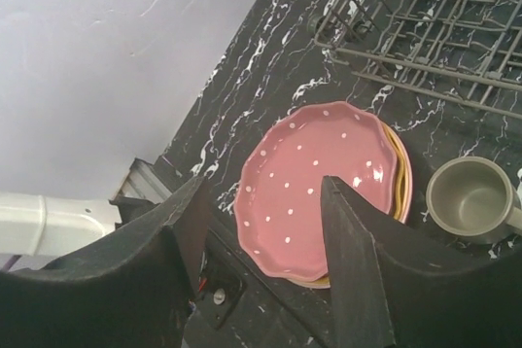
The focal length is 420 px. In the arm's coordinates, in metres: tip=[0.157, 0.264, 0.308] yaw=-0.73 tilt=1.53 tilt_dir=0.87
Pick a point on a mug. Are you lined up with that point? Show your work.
Mug: pixel (473, 203)
Spot straight below the gripper: (504, 321)
Error right in the image ≈ 0.009 m, after correcting for the viewing angle (in raw pixels, the point is left of the landing spot)
Error up in the image ≈ 0.097 m
Image right, in the arm's axes = (cos(yaw), sin(yaw)) = (cos(-0.73), sin(-0.73)) = (0.745, -0.667)
Image up, in the arm's axes = (-sin(yaw), cos(yaw)) = (0.667, 0.745)
Move = error right × image right + error up × image up = 0.009 × (0.745, -0.667) + 0.097 × (0.667, 0.745) = (0.071, 0.066) m
Goal = tip + move = (0.157, 0.264) + (0.071, 0.066) = (0.228, 0.330) m
Length of the move = √(0.071² + 0.066²) = 0.097 m
Lined up (within 0.02 m)? 0.097 ≥ 0.02, so no
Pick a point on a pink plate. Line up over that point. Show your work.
Pink plate: pixel (328, 140)
Spot straight below the gripper: (504, 321)
Error right in the image ≈ -0.107 m
Error up in the image ≈ 0.197 m
Image right, in the arm's axes = (cos(yaw), sin(yaw)) = (cos(-0.73), sin(-0.73)) = (0.745, -0.667)
Image up, in the arm's axes = (-sin(yaw), cos(yaw)) = (0.667, 0.745)
Move = error right × image right + error up × image up = -0.107 × (0.745, -0.667) + 0.197 × (0.667, 0.745) = (0.052, 0.218) m
Goal = tip + move = (0.157, 0.264) + (0.052, 0.218) = (0.209, 0.482) m
Length of the move = √(0.052² + 0.218²) = 0.224 m
Lined up before the move (within 0.02 m)? 0.224 ≥ 0.02, so no
